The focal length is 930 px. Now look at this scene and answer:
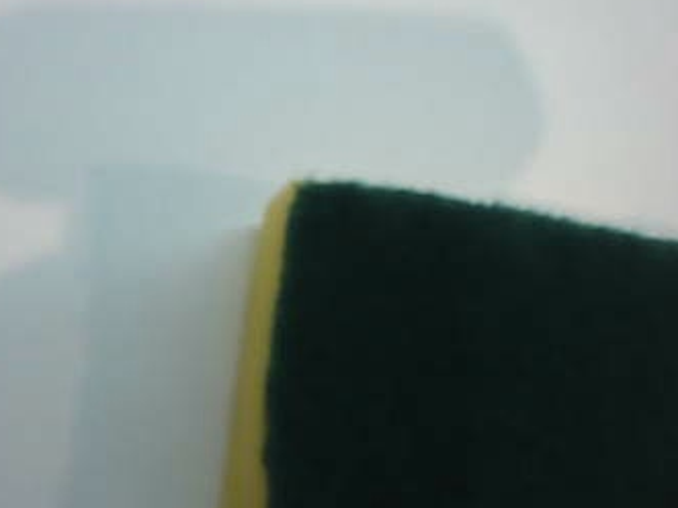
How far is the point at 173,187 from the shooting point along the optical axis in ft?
0.447

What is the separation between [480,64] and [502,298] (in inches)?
2.04

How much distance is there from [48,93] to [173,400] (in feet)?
0.154

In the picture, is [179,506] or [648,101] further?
[648,101]

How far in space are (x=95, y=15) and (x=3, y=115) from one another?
0.020 metres

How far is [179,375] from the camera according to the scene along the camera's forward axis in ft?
0.436

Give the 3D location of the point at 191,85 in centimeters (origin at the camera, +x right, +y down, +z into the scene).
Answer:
(-2.2, -2.5, 13.9)

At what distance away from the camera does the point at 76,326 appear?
0.131 meters

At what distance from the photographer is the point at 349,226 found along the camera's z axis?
0.111 m

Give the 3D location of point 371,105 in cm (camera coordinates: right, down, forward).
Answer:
(0.5, -2.3, 14.6)

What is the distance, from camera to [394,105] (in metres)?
0.147

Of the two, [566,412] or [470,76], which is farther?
[470,76]

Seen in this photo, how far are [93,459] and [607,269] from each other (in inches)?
2.90

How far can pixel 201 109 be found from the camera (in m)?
0.139

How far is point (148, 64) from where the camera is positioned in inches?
5.43

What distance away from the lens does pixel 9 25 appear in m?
0.134

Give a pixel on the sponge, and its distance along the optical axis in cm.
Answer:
(513,453), 11.3 cm

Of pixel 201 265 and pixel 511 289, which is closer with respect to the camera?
pixel 511 289
